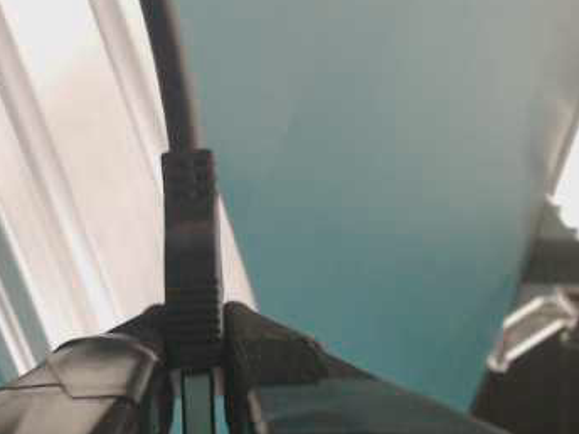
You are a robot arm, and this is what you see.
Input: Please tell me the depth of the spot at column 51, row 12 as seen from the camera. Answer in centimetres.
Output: Its depth is about 23.0 cm.
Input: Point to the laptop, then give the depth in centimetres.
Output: I can't see the laptop here.
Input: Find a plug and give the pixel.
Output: column 192, row 278
